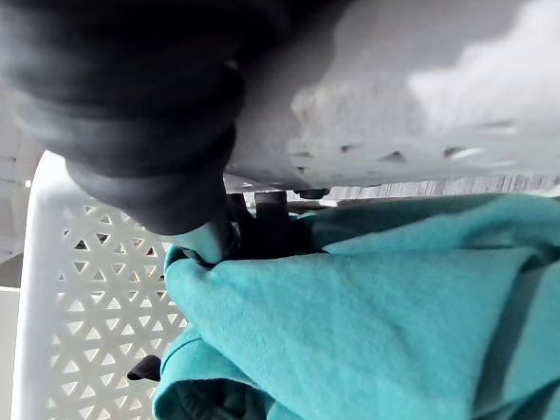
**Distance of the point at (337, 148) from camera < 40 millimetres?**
Nope

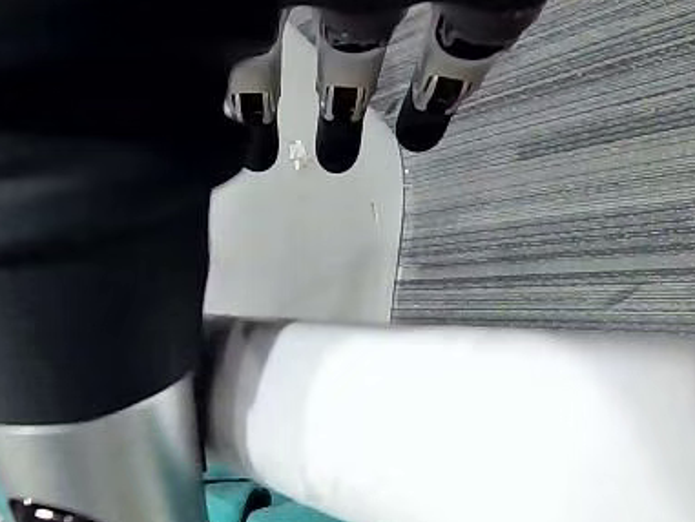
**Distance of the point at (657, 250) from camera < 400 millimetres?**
Nope

